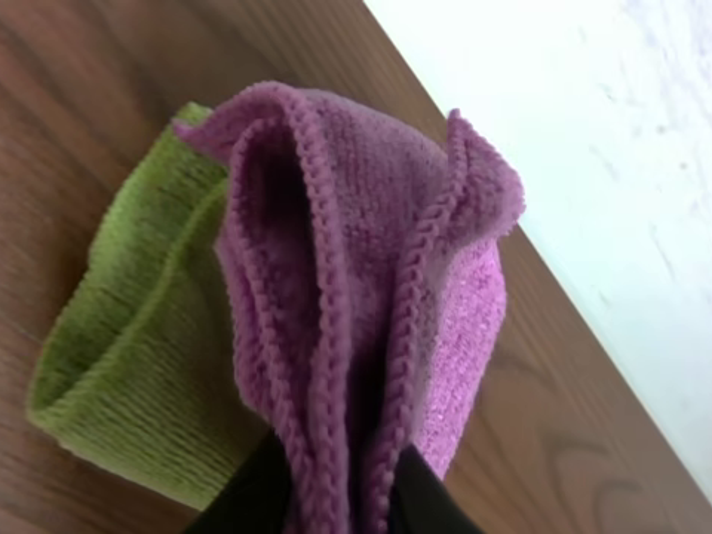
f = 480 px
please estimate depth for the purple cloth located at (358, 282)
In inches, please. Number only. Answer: 3.3
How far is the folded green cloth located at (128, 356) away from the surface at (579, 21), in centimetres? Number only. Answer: 24.7
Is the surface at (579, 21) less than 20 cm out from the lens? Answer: no
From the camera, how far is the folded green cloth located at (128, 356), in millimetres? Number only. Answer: 120
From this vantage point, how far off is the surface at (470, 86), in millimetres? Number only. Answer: 272
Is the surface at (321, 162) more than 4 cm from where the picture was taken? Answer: yes
